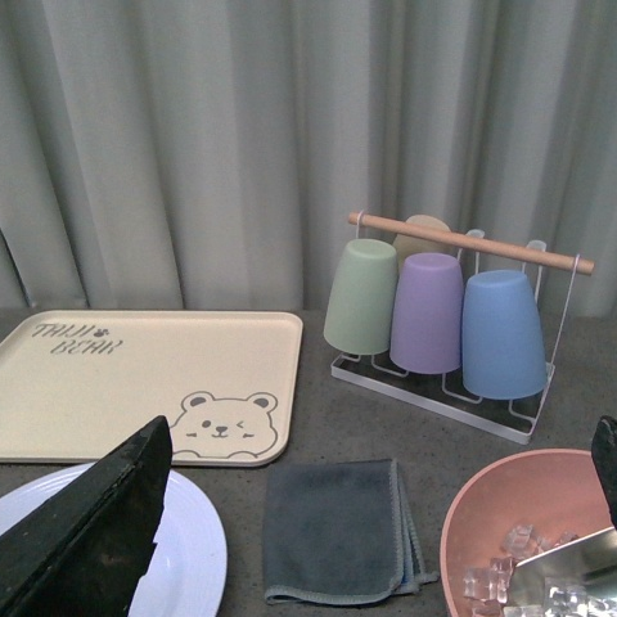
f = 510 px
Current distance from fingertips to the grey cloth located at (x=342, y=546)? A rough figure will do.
34 centimeters
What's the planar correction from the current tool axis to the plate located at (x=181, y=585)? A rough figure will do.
11 centimeters left, then 28 centimeters down
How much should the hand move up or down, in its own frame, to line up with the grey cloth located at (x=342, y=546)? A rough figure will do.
29 centimeters down
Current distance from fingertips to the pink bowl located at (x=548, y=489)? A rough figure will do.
33 centimeters
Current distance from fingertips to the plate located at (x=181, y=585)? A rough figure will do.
33 centimeters
